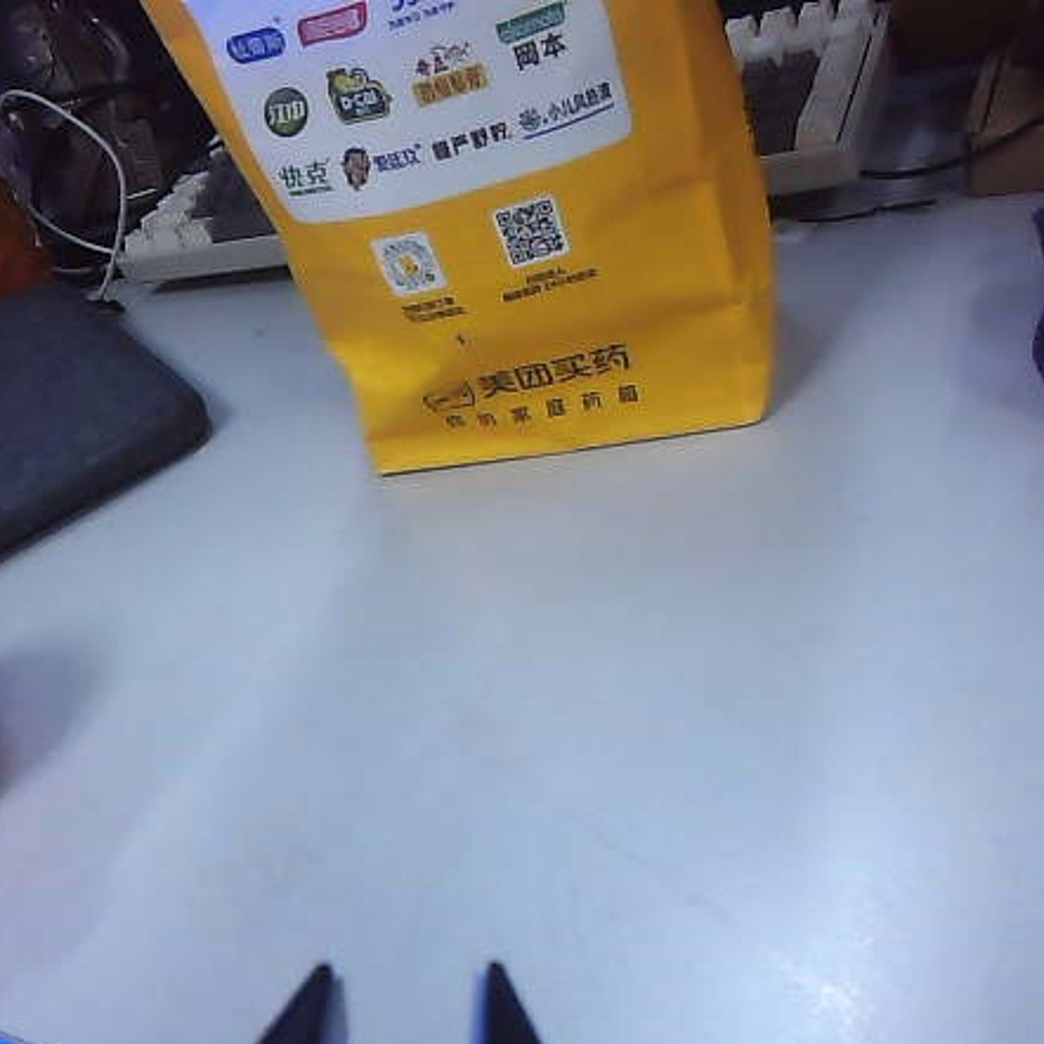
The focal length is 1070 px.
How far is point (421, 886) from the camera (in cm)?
26.6
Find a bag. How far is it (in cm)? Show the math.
Location: (509, 190)
Opposite edges: (283, 234), (759, 176)
Size in the image = √((759 − 283)² + (234 − 176)²) = 480 px
Real size ≈ 15.7 cm
Depth = focal length × real size ÷ size in the image = 1070 × 15.7 ÷ 480 = 35.0 cm
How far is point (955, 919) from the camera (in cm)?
22.1
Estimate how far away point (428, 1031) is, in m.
0.235
